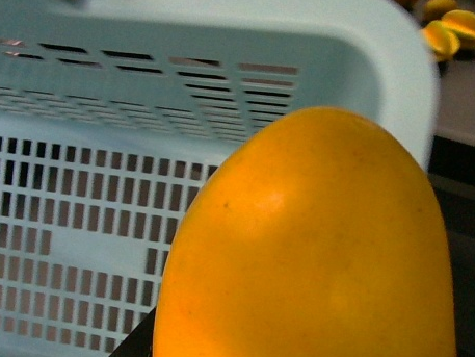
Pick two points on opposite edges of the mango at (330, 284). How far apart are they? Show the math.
Real size ≈ 4.9 cm
Edges: (162, 284), (452, 284)
Size in the image = 452 - 162 = 290 px
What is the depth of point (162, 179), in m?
0.339
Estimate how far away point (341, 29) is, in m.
0.138
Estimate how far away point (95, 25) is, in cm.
15.6
